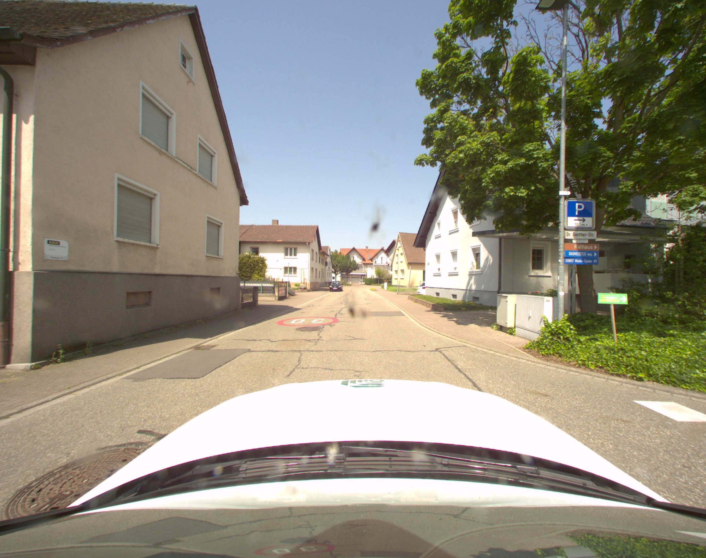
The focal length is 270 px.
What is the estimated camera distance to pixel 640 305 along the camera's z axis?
26.1 ft

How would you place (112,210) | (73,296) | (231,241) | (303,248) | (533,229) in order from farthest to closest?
(303,248) → (231,241) → (533,229) → (112,210) → (73,296)

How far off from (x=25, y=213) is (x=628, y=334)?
12.0m

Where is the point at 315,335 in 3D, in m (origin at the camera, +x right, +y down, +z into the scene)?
(-1.05, 1.57, 7.55)

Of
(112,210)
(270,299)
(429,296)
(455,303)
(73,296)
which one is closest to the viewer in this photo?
(73,296)

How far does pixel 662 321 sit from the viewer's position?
302 inches

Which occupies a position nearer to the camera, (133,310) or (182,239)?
(133,310)

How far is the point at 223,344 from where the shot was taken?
22.3 feet

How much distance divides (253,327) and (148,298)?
10.1 ft

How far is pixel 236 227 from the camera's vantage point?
12.6 meters

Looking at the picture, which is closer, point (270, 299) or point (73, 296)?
point (73, 296)

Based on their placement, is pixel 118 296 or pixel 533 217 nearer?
pixel 118 296

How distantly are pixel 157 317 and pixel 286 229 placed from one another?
1225 inches

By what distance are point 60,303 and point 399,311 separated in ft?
35.5

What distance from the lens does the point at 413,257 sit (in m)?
41.7

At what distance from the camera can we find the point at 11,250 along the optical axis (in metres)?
4.69

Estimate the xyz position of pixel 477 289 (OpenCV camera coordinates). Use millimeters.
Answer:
(6905, 596, 14627)

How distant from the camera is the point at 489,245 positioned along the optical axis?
13632mm

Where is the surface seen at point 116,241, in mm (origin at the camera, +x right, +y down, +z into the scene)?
(-5472, -864, 6310)

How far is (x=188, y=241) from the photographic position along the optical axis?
905 centimetres

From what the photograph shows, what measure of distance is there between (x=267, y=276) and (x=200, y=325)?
1039 inches

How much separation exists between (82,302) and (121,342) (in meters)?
1.32

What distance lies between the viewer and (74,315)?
211 inches
